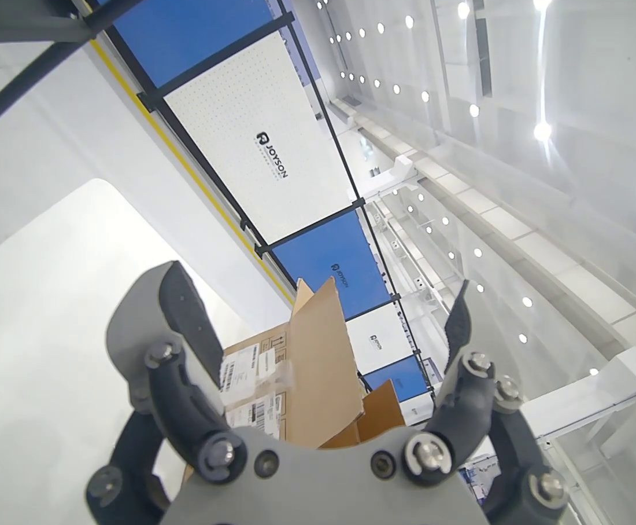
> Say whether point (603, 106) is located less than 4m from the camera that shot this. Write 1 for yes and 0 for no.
0
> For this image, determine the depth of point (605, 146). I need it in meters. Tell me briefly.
Approximately 5.57m.
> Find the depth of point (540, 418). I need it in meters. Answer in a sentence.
The depth is 5.90m.
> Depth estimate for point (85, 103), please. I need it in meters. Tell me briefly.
Roughly 1.39m.
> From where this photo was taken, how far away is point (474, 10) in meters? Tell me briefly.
About 7.14m.
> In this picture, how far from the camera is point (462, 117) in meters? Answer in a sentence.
The depth is 9.40m.
